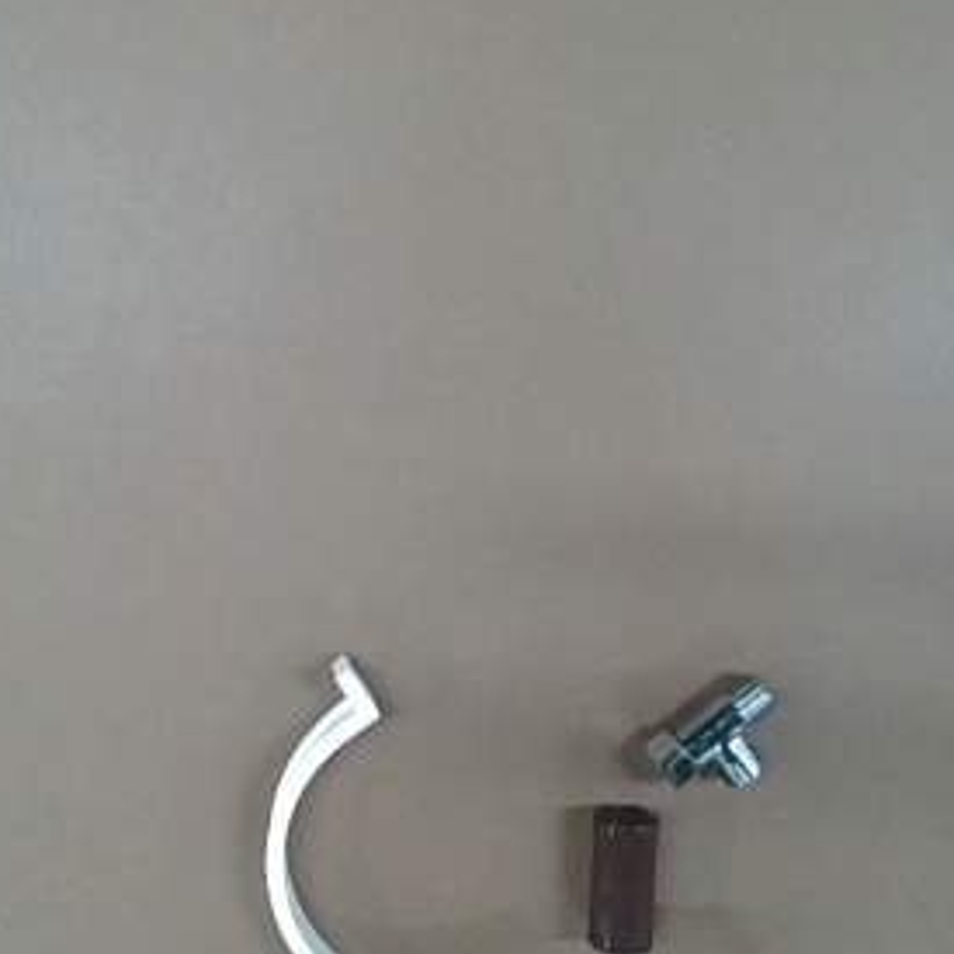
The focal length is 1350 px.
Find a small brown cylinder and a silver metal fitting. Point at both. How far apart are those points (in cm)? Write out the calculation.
Small brown cylinder: at (626, 834), depth ≈ 58.8 cm
Silver metal fitting: at (712, 740), depth ≈ 59.2 cm
Difference in the image plane ≈ 5.6 cm
Depth difference = 59.2 - 58.8 = 0.4 cm
Straight-line distance = √(difference in the image plane² + depth difference²) = √(5.6² + 0.4²) = 5.6 cm
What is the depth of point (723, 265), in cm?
58.4
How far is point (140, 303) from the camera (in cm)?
57.2
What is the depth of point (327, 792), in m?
0.603
